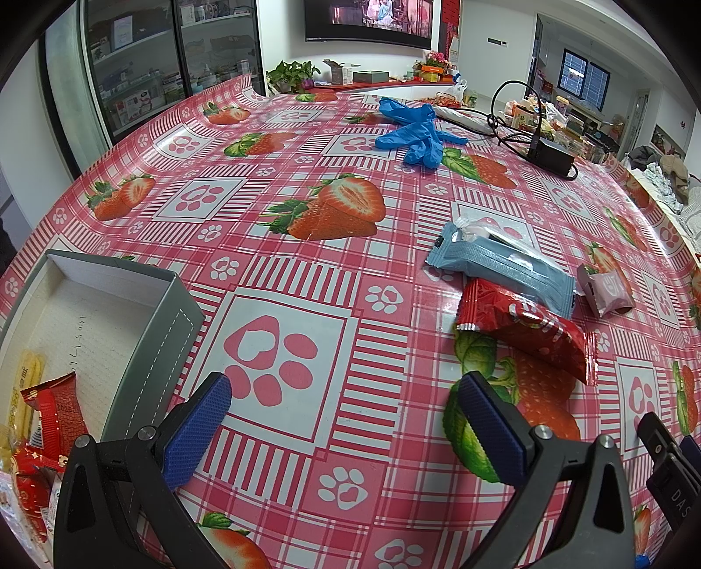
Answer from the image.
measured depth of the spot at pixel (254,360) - 5 inches
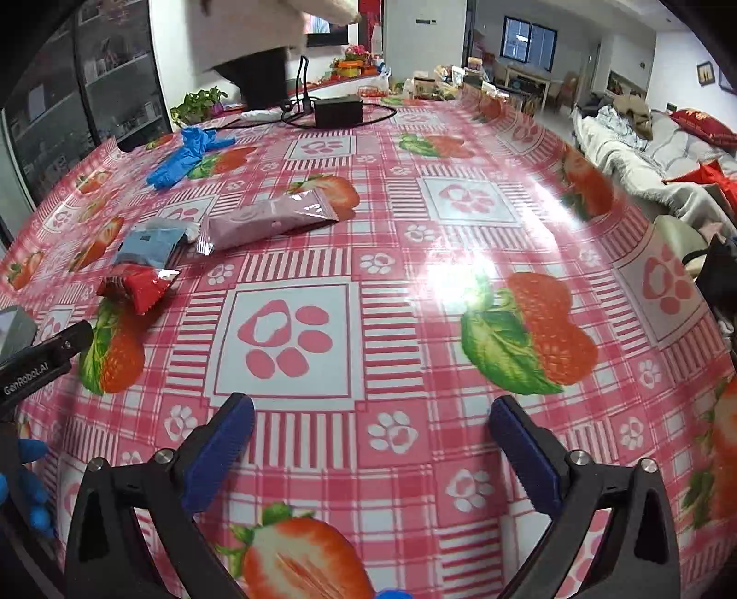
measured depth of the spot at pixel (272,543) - 3 inches
